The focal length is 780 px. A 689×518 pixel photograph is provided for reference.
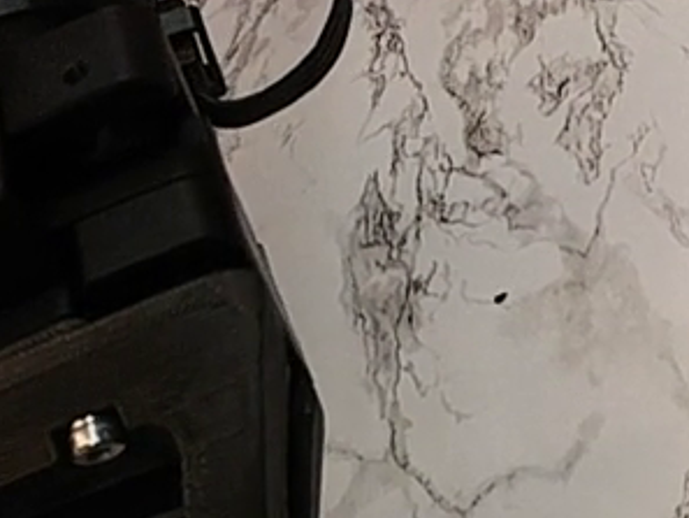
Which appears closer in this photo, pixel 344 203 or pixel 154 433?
pixel 154 433

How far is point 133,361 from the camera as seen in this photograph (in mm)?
89

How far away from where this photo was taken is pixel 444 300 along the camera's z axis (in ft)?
0.957

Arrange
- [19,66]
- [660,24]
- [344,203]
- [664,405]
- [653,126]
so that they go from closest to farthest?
[19,66] < [664,405] < [653,126] < [660,24] < [344,203]

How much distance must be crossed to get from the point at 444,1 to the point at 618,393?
0.230 meters

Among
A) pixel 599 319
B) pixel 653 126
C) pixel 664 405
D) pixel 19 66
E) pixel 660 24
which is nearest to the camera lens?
pixel 19 66

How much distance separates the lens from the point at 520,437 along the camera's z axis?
0.248m

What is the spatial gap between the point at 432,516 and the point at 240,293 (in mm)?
186

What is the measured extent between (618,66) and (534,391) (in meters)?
0.143

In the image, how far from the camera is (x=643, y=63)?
0.298 m

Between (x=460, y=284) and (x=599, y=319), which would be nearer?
(x=599, y=319)

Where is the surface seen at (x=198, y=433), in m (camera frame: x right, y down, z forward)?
(-0.017, 0.019, 0.088)

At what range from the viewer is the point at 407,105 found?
356 mm

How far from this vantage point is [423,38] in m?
0.375

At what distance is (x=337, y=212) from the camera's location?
0.346m

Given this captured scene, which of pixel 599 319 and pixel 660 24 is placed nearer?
pixel 599 319

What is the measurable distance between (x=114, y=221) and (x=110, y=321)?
0.011 metres

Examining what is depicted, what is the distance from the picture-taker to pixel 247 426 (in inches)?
3.47

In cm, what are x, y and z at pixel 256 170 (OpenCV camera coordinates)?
(-4.4, -4.4, 39.2)

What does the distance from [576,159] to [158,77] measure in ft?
0.767

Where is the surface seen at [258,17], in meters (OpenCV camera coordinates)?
(-0.055, -0.149, 0.471)

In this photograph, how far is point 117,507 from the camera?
0.397ft
